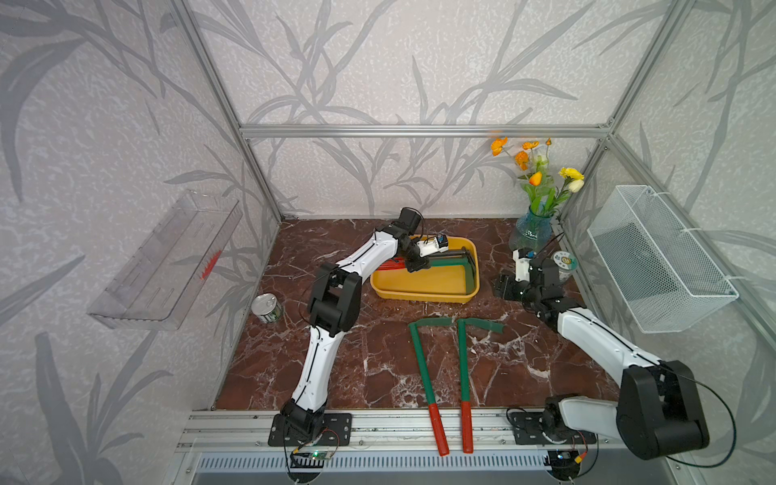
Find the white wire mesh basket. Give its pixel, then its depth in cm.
(675, 289), 61.0 cm
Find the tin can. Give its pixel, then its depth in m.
(265, 306), 0.919 m
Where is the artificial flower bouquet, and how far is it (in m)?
(545, 195), 0.965 m
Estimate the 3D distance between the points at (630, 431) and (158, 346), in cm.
93.7
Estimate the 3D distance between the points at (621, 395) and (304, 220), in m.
1.139
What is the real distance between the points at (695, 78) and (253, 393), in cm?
137.2
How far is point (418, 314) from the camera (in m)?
0.958
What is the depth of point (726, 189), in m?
0.639
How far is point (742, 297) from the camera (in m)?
0.579
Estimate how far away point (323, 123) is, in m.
0.962
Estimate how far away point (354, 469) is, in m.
0.705
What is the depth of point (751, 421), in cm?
59.3
